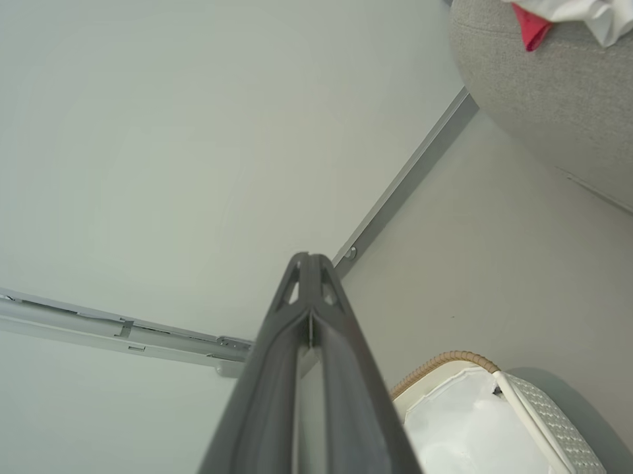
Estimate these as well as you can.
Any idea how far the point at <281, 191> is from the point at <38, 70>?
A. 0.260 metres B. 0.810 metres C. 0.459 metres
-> C.
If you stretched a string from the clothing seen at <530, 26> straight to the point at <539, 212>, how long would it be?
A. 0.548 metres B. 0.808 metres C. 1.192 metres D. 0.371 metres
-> D.
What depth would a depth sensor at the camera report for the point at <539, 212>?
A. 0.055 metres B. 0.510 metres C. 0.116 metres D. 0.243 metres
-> B.
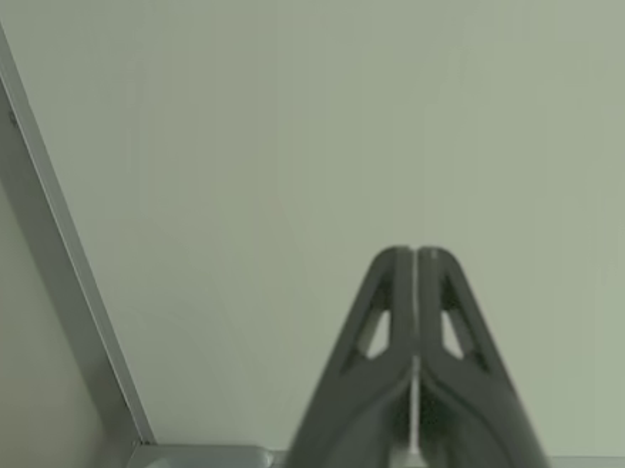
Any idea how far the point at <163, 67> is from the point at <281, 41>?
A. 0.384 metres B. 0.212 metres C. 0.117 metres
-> C.
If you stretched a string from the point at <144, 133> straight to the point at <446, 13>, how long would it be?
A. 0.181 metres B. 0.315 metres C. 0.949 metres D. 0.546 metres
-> B.
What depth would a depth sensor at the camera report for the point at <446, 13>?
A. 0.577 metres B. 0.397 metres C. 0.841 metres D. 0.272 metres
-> A.
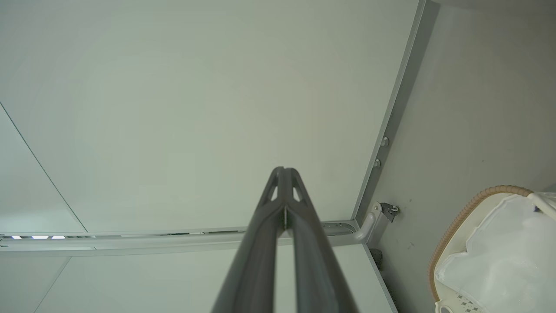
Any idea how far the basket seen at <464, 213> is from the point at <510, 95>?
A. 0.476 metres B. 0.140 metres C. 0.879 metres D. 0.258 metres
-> D.
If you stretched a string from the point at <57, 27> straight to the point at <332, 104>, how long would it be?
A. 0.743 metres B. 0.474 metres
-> A.
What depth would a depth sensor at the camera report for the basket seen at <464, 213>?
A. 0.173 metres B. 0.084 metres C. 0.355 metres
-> C.
